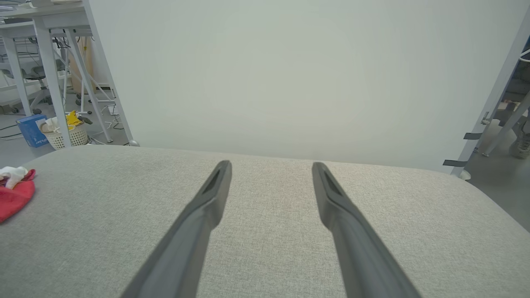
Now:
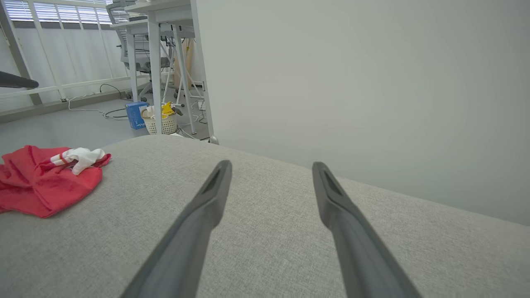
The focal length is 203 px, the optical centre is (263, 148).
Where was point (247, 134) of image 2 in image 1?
[167, 133]
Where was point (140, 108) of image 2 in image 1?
[38, 122]
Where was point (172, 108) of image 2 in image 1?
[78, 117]
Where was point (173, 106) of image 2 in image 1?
[79, 115]
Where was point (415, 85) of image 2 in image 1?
[281, 82]
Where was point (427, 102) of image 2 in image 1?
[290, 93]
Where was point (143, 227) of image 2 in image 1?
[88, 210]
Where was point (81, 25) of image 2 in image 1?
out of view
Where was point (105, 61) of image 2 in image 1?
out of view
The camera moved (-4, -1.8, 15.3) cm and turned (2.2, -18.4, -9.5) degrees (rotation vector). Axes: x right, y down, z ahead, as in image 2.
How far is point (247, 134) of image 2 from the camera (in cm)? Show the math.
Match in image 1: (167, 133)
Lens distortion: small
Corrected for the turn = (167, 133) rotated by (-2.2, 18.4, 9.5) degrees = (241, 133)
Parallax in x = 241 - 247 = -6 px, too small to triangulate
Depth ≈ 71.8 cm
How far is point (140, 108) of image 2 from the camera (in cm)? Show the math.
Match in image 1: (38, 122)
Lens distortion: too large to triangulate
Depth ≈ 160.2 cm
